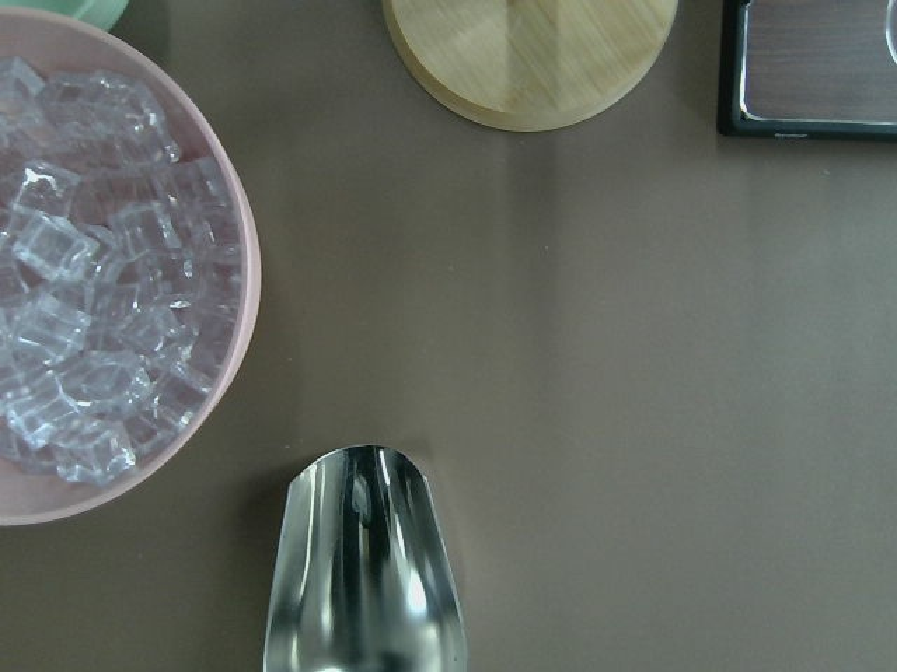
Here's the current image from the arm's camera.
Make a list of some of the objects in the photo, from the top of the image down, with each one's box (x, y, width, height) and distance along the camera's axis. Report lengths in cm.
- round wooden board: [383, 0, 294, 132], 33.1 cm
- black tray: [718, 0, 179, 140], 33.2 cm
- pink bowl: [0, 7, 261, 518], 26.3 cm
- clear ice cube: [0, 57, 43, 65], 27.7 cm
- clear ice cube: [153, 157, 77, 53], 29.0 cm
- clear ice cube: [11, 160, 70, 57], 30.2 cm
- clear ice cube: [109, 202, 73, 58], 30.4 cm
- clear ice cube: [13, 211, 85, 70], 29.7 cm
- clear ice cube: [139, 252, 61, 56], 29.9 cm
- clear ice cube: [0, 253, 29, 55], 29.4 cm
- clear ice cube: [13, 294, 78, 71], 29.2 cm
- clear ice cube: [121, 305, 71, 51], 29.3 cm
- clear ice cube: [59, 351, 92, 66], 28.5 cm
- clear ice cube: [6, 371, 71, 78], 28.2 cm
- clear ice cube: [150, 374, 57, 54], 27.7 cm
- clear ice cube: [123, 412, 58, 44], 27.7 cm
- clear ice cube: [53, 417, 83, 70], 27.7 cm
- clear ice cube: [0, 424, 56, 51], 28.3 cm
- metal ice scoop: [265, 445, 203, 227], 32.4 cm

